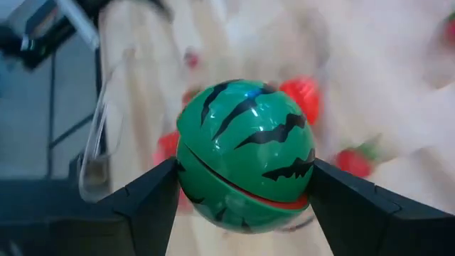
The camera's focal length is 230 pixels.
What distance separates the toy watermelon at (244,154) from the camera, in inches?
The toy watermelon at (244,154) sits about 3.1 in away.

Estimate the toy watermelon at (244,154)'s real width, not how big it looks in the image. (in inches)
It measures about 2.1 in.

